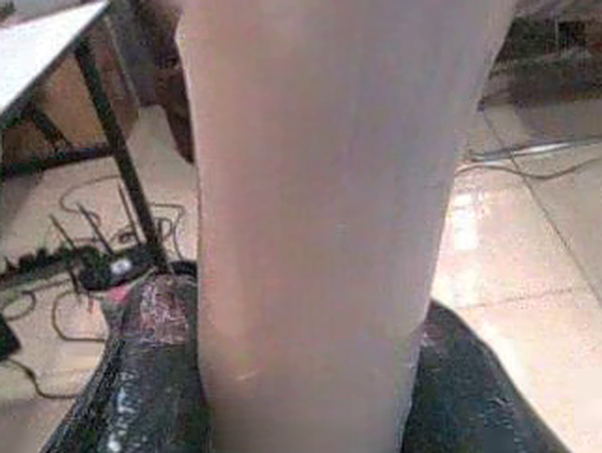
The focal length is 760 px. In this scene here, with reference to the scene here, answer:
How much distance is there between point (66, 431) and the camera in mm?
75

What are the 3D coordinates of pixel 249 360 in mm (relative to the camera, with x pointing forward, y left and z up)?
(67, 5, -12)

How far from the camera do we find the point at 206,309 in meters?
0.07

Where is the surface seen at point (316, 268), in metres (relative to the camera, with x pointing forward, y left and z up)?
(0.060, -0.001, -0.003)

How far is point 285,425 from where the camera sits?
2.70 inches

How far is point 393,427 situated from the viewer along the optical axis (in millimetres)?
71

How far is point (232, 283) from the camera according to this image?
0.06m

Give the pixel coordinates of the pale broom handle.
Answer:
(335, 175)

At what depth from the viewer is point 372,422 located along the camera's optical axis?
0.220 feet

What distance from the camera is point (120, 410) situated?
2.50 inches

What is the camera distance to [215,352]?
6.9cm
